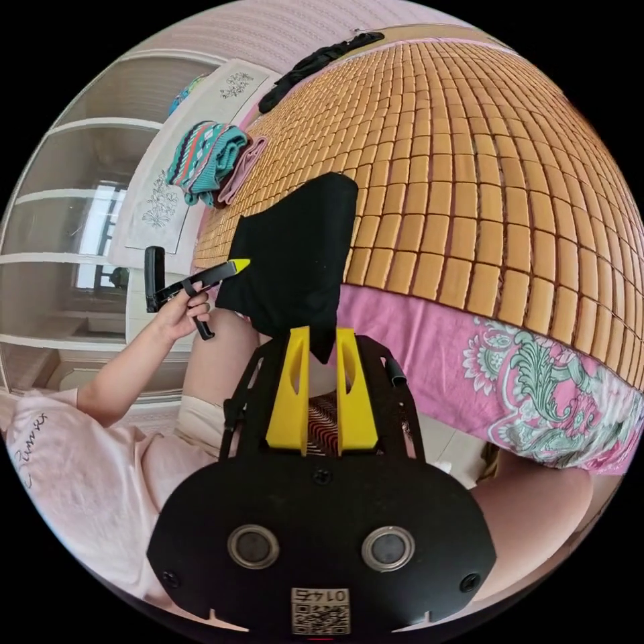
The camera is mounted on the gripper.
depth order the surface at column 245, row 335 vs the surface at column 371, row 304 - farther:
surface at column 245, row 335
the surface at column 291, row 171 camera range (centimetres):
28.7
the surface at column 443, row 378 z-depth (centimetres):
13.6
